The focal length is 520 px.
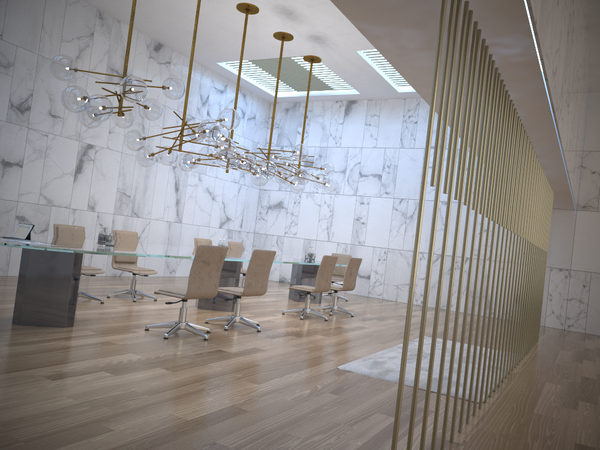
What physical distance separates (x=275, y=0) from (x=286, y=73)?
3.91 meters

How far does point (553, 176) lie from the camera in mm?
7397

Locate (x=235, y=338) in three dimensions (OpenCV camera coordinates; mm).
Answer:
(-709, 1253, 5740)

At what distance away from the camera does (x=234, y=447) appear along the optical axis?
2792mm

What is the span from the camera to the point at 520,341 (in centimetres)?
619

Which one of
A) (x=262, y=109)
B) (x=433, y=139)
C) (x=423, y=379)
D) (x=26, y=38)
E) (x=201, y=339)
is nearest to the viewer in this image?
(x=423, y=379)

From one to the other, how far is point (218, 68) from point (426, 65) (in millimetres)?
9443

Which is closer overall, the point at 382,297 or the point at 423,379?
the point at 423,379

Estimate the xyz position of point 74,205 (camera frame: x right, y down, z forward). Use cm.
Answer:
(-417, -36, 962)

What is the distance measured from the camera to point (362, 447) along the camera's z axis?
9.85 ft

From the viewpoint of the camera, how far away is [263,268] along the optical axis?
253 inches

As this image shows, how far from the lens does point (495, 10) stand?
279 cm

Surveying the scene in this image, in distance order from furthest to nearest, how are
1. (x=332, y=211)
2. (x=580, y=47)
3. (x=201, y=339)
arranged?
1. (x=332, y=211)
2. (x=580, y=47)
3. (x=201, y=339)

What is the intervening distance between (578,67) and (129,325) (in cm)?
650

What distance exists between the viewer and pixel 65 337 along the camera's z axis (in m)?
4.81

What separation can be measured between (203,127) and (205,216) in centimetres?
668

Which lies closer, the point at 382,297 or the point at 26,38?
the point at 26,38

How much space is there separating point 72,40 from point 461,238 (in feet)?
29.4

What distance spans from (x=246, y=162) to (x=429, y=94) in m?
3.38

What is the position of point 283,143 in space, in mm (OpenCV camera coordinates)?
(-467, -2271, 14543)

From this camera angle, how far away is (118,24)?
398 inches

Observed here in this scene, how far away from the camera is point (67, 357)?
4165mm

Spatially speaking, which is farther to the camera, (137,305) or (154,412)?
(137,305)
